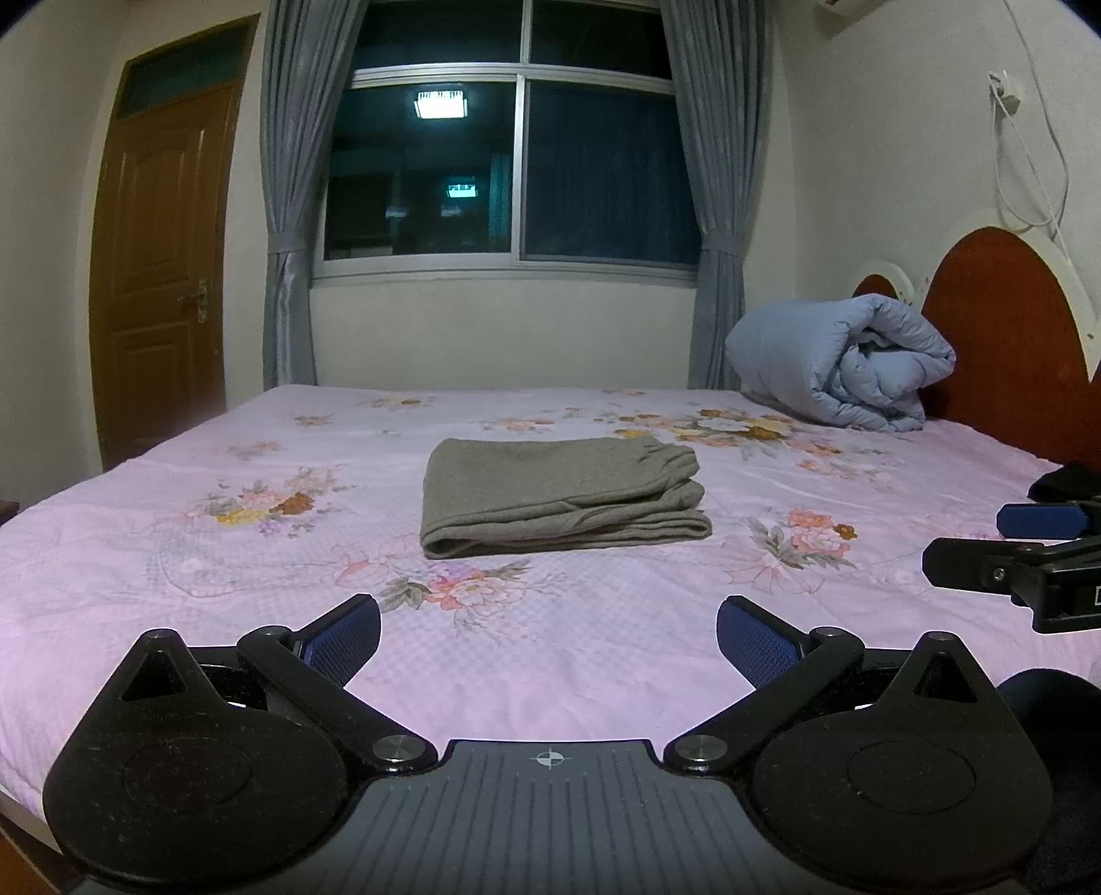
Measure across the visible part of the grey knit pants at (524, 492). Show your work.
Real span: about 30.2 cm
Opposite edges: (422, 500), (694, 480)
Span in pixels = sqrt((694 - 422)^2 + (500 - 480)^2) = 273 px
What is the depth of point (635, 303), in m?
1.958
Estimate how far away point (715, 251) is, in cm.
185.5
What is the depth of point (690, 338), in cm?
202.2
